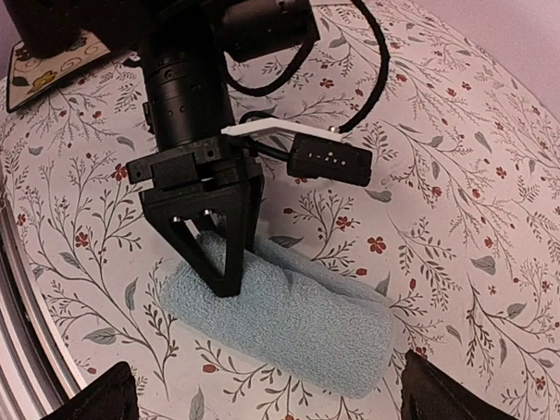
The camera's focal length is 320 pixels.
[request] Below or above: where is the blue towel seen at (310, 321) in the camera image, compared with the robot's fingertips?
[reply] above
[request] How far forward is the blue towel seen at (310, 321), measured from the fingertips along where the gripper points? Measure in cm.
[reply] 8.5
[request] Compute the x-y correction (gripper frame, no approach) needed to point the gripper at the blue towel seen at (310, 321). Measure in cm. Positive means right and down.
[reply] [2.8, 5.3]
